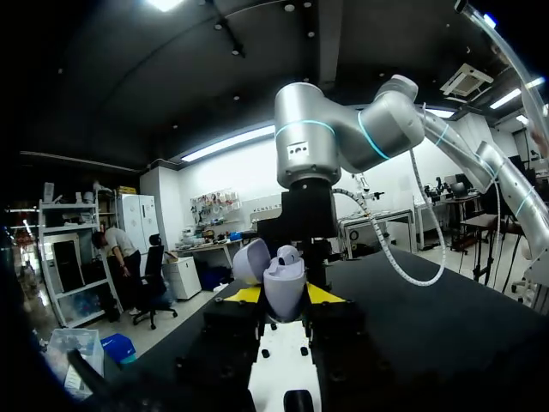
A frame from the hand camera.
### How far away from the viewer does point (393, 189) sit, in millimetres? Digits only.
2758

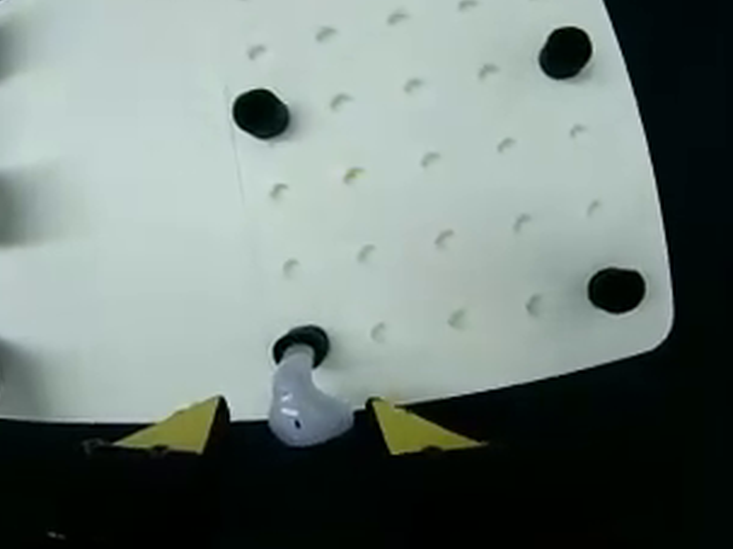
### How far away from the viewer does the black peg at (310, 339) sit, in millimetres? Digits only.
122

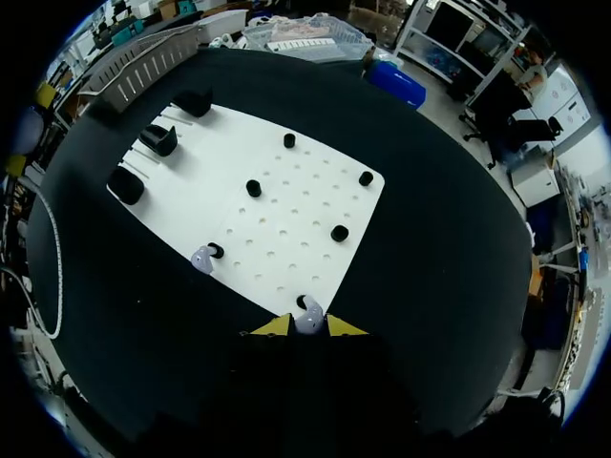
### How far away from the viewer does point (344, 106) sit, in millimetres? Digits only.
214

